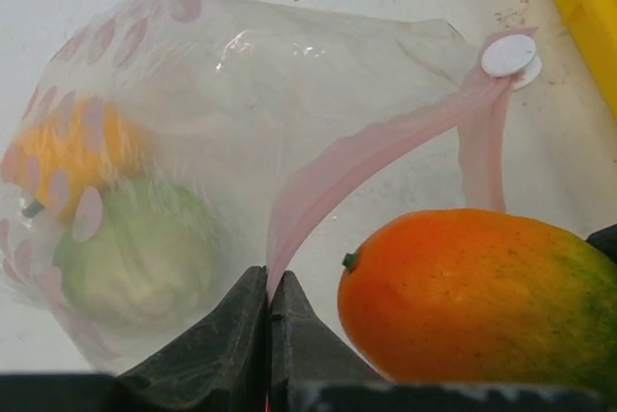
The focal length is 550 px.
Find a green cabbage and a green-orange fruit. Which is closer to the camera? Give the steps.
Green cabbage: pixel (138, 270), depth ≈ 36.9 cm
Green-orange fruit: pixel (484, 300), depth ≈ 13.2 cm
Compare the depths: 13.2 < 36.9
Closer: green-orange fruit
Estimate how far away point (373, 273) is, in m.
0.145
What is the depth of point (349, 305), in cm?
15.1
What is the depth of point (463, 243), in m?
0.138
